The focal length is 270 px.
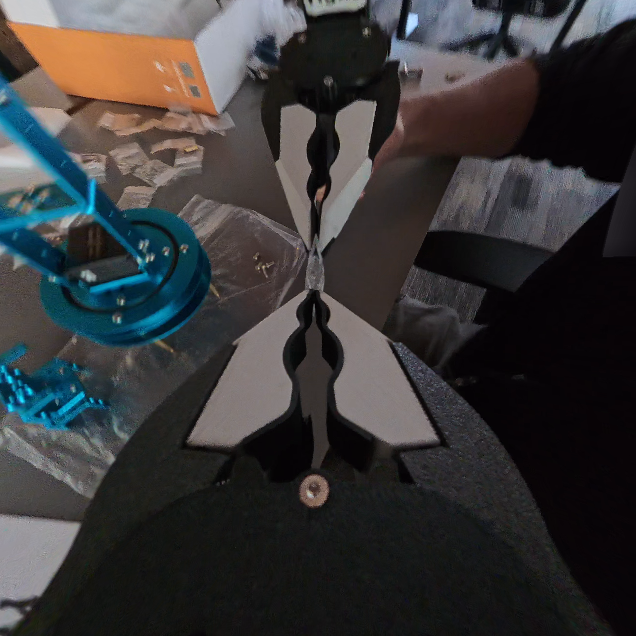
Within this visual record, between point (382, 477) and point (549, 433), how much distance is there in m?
0.227

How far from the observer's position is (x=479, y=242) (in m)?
0.401

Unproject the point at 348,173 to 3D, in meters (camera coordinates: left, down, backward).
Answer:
(-0.018, -0.087, -0.160)

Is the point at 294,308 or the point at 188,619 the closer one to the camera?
the point at 188,619

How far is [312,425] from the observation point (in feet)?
0.754

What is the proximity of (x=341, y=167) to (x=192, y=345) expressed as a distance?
206 millimetres

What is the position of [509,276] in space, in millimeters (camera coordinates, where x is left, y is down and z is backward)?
(-273, -59, -380)

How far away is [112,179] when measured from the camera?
1.184 ft

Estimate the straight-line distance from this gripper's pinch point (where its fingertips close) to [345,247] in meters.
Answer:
0.172

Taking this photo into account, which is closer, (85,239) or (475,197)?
(85,239)

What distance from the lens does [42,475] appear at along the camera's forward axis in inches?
8.48

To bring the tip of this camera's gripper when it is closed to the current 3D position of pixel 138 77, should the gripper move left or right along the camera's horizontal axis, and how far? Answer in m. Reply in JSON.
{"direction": "left", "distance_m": 0.262}

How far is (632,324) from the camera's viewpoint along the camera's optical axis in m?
0.180

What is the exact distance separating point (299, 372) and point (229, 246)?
0.559ft

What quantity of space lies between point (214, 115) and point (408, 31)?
2.647m

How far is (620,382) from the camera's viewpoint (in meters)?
0.176

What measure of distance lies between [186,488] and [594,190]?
2070mm

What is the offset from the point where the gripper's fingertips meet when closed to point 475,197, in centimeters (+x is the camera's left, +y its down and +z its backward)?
(-80.4, -59.8, -120.9)

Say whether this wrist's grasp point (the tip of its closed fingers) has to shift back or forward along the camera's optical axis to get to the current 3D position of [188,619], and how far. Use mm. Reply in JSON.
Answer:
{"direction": "back", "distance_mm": 115}

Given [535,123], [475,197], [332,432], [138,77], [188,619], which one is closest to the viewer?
[188,619]

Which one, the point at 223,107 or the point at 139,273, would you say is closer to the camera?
the point at 139,273

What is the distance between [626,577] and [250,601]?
23.1 centimetres

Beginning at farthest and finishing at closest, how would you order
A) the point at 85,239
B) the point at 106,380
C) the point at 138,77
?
the point at 138,77
the point at 106,380
the point at 85,239

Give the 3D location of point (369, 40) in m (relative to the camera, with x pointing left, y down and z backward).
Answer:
(-0.033, -0.178, -0.172)

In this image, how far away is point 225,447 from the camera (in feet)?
0.207

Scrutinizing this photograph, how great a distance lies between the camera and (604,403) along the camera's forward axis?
17.9cm

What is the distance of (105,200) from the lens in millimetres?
162
